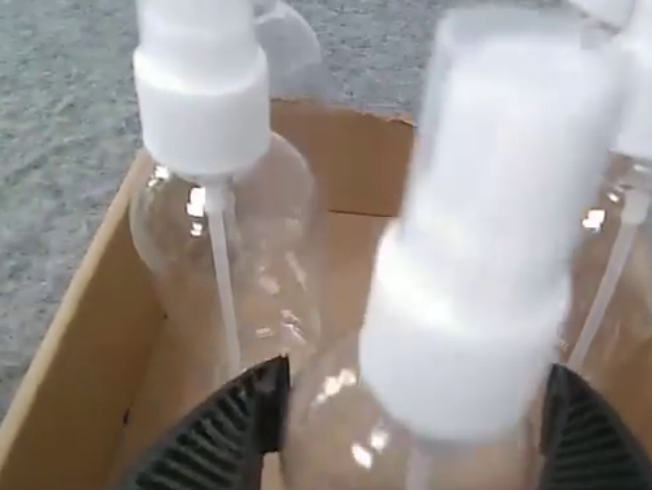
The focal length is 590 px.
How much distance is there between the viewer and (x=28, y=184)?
24.7 cm

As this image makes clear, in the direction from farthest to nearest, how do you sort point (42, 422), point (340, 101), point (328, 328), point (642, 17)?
point (340, 101) > point (328, 328) > point (42, 422) > point (642, 17)

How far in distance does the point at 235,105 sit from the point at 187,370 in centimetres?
11.5

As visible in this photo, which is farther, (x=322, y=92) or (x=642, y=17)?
(x=322, y=92)

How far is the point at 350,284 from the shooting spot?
0.212 meters

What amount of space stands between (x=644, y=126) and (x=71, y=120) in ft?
0.801

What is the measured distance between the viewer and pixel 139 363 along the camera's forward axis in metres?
0.188

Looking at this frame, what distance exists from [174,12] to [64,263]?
0.154m

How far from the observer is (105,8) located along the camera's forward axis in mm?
329

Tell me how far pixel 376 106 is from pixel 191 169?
0.603 feet

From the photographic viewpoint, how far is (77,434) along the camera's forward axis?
0.153 m

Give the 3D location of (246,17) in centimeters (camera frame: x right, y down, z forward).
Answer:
(-1.3, -3.7, 9.9)

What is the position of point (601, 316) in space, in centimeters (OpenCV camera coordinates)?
(6.1, 1.6, 12.7)

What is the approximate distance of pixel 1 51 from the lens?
0.306 meters

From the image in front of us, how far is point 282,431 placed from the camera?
0.116 metres

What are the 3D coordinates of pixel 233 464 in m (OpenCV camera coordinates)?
(-0.015, 0.036, 0.097)

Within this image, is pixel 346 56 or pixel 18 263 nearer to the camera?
pixel 18 263

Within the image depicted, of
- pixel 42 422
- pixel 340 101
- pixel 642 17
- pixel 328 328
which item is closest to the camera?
pixel 642 17

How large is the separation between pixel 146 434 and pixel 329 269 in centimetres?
8.1

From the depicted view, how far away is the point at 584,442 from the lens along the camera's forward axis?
0.096 metres

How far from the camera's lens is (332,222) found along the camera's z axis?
0.751ft

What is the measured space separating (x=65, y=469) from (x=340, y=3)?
0.276 m

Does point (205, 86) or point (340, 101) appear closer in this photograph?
point (205, 86)
